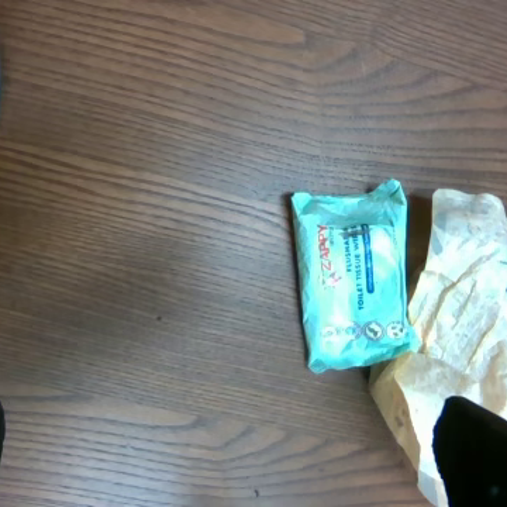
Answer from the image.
Q: After a quarter turn to the left, which edge would the teal packet at (x=348, y=227) be closer to, the top or bottom?
A: top
Q: If I add a logo on one half, which half keeps it off the teal packet at (x=348, y=227), right or left?
A: left
